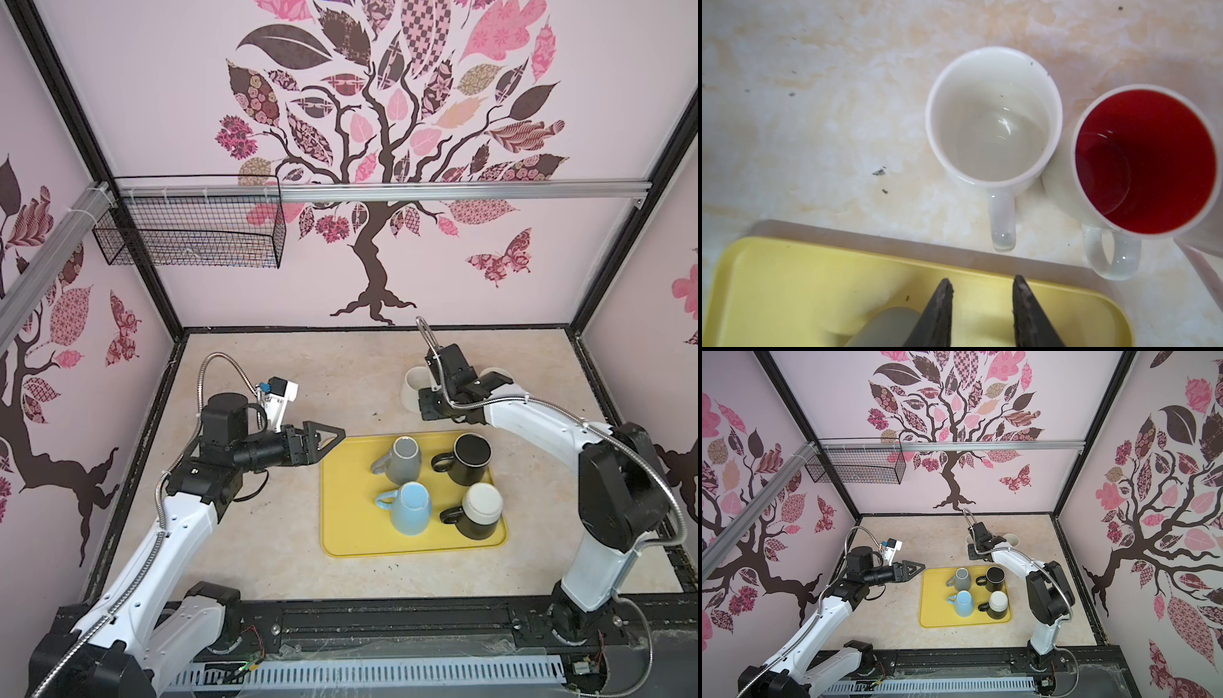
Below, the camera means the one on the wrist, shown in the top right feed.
What advance is still needed to bring the fingertips level with the red-lined mug at <1140, 162>?
3.8 inches
What advance is still needed to bring the fingertips level with the white mug at <991, 123>?
5.7 inches
What advance is still needed to bring the fingertips level with the grey mug at <880, 337>?
0.9 inches
The grey mug at <880, 337> — left of the gripper or not?
yes
